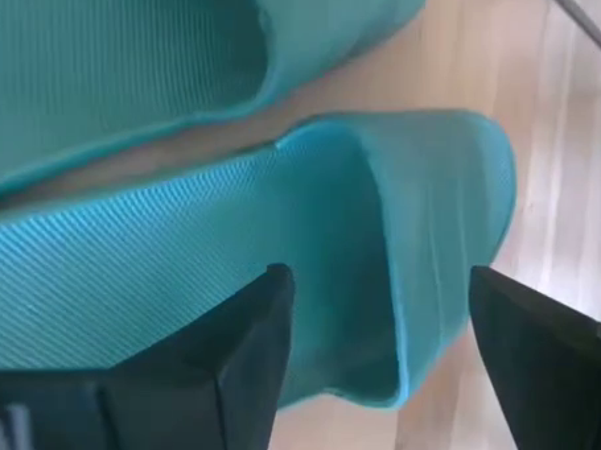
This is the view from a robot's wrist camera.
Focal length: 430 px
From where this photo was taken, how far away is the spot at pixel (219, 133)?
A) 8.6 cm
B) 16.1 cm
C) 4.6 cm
B
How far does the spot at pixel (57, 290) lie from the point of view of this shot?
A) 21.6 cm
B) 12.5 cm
B
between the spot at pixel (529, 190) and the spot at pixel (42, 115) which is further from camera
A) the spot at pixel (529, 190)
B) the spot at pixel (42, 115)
A
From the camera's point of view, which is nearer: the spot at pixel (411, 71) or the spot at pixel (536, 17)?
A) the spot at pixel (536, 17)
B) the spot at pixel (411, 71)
B
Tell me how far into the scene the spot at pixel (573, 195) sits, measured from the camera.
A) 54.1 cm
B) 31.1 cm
B
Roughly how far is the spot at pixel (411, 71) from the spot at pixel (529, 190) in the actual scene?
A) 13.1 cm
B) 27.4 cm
A
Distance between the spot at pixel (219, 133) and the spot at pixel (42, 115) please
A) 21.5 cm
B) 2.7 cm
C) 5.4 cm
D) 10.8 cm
C
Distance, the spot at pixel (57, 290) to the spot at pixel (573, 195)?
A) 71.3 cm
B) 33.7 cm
B
